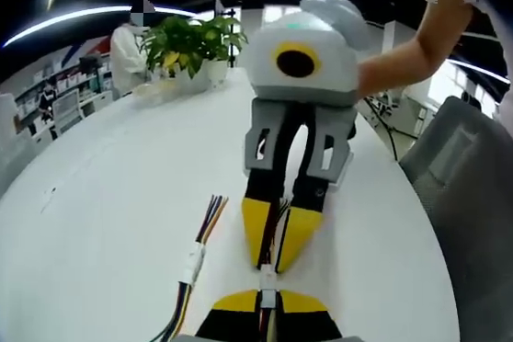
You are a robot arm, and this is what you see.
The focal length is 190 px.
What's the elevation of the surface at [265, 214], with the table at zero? ~3.5 centimetres
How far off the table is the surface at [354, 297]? ~0.0 centimetres
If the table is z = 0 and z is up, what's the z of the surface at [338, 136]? ~7.9 centimetres
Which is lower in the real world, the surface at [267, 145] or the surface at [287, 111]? the surface at [267, 145]
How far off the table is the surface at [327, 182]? ~5.5 centimetres
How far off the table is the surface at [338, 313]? ~0.0 centimetres
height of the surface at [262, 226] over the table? ~2.9 centimetres
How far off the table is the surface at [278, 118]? ~8.3 centimetres
